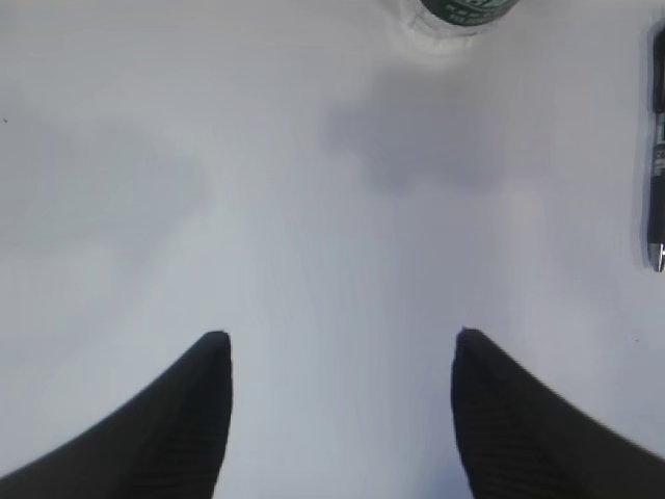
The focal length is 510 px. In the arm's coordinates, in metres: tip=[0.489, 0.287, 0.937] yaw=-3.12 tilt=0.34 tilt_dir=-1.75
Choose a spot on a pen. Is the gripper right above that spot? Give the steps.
Pen: at (657, 207)
Spot straight below the gripper: (317, 283)
Error right in the picture ~ 0.182 m
Error up in the picture ~ 0.042 m
Picture right, in the arm's axes = (cos(yaw), sin(yaw)) = (cos(-3.12), sin(-3.12)) = (-1.000, -0.022)
Picture up, in the arm's axes = (-sin(yaw), cos(yaw)) = (0.022, -1.000)
Move = error right * picture right + error up * picture up = 0.182 * (-1.000, -0.022) + 0.042 * (0.022, -1.000) = (-0.181, -0.046) m
New position = tip + move = (0.489, 0.287) + (-0.181, -0.046) = (0.308, 0.241) m
Distance to move = sqrt((-0.181)**2 + (-0.046)**2) = 0.187 m
Lined up (within 0.02 m)? 0.187 >= 0.02, so no
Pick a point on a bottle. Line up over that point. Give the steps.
Bottle: at (442, 26)
Spot straight below the gripper: (317, 283)
Error right in the picture ~ 0.058 m
Error up in the picture ~ 0.127 m
Picture right, in the arm's axes = (cos(yaw), sin(yaw)) = (cos(-3.12), sin(-3.12)) = (-1.000, -0.022)
Picture up, in the arm's axes = (-sin(yaw), cos(yaw)) = (0.022, -1.000)
Move = error right * picture right + error up * picture up = 0.058 * (-1.000, -0.022) + 0.127 * (0.022, -1.000) = (-0.055, -0.128) m
New position = tip + move = (0.489, 0.287) + (-0.055, -0.128) = (0.434, 0.159) m
Distance to move = sqrt((-0.055)**2 + (-0.128)**2) = 0.139 m
Lined up before the move (within 0.02 m)? 0.139 >= 0.02, so no
